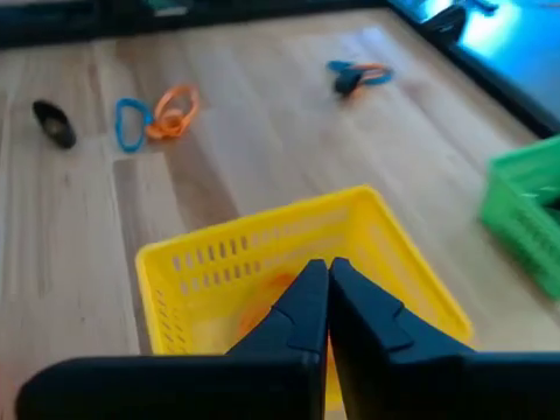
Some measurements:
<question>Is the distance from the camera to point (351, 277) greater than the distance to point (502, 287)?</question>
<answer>No</answer>
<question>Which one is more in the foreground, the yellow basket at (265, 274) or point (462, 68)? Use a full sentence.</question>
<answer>Between point (462, 68) and the yellow basket at (265, 274), the nearer to the camera turns out to be the yellow basket at (265, 274).</answer>
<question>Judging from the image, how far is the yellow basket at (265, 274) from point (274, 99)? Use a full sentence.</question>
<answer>The distance of the yellow basket at (265, 274) from point (274, 99) is about 21.3 centimeters.</answer>
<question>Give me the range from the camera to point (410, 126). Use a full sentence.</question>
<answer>Measured from the camera, point (410, 126) is 38.3 centimeters away.</answer>
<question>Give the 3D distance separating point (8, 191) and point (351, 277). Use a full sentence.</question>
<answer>Between point (8, 191) and point (351, 277), the distance is 32.1 centimeters.</answer>
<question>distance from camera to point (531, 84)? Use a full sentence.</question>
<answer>The distance from the camera to point (531, 84) is 206.0 centimeters.</answer>
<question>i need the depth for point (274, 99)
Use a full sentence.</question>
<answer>Looking through the camera, point (274, 99) is about 40.2 centimeters away.</answer>
